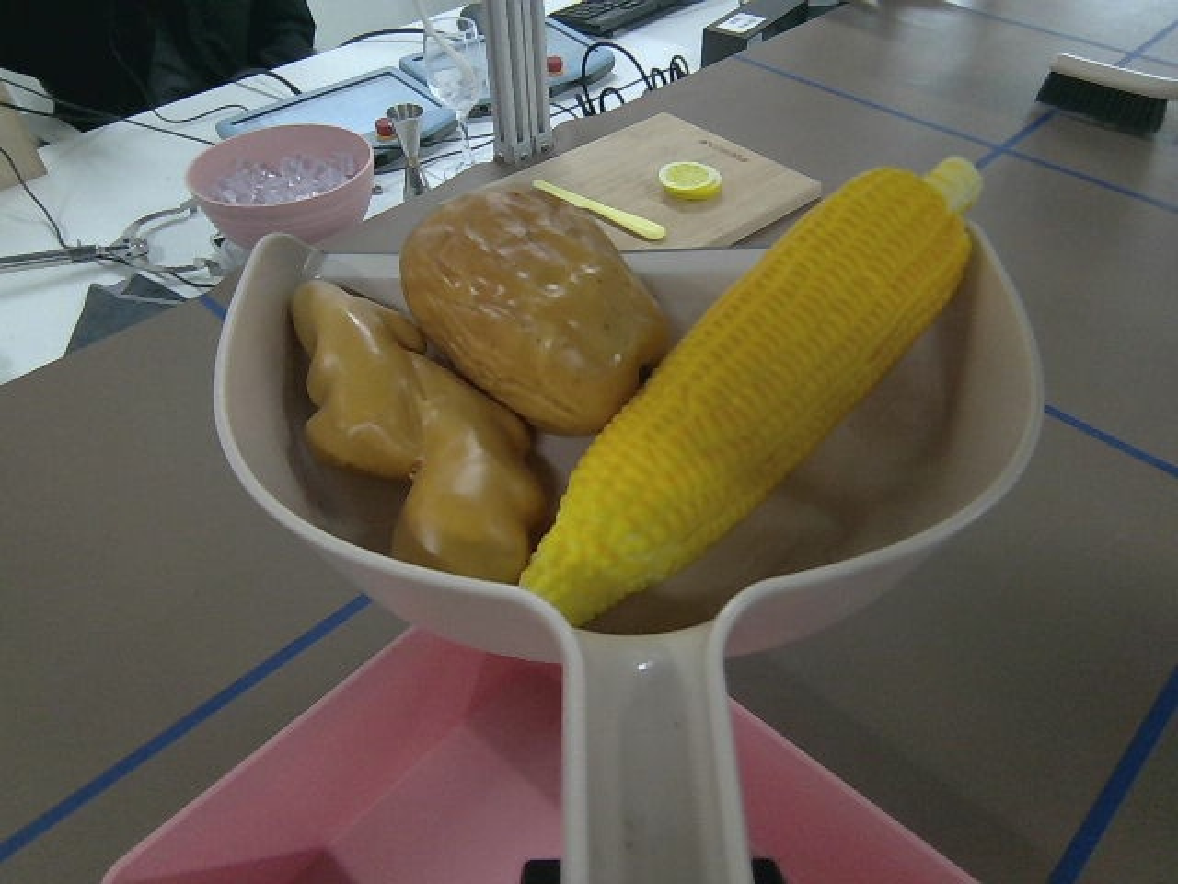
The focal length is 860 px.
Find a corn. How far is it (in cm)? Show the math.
Location: (812, 326)
Edges: (695, 326), (818, 442)
Size in pixels = √((818 - 695)² + (442 - 326)²) = 169 px
Actual size ≈ 4.3 cm
Depth = focal length · actual size / size in pixels = 860 · 4.3 / 169 = 21.9 cm
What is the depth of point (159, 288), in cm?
97.9
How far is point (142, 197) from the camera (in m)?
1.133
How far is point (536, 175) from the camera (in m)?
0.929
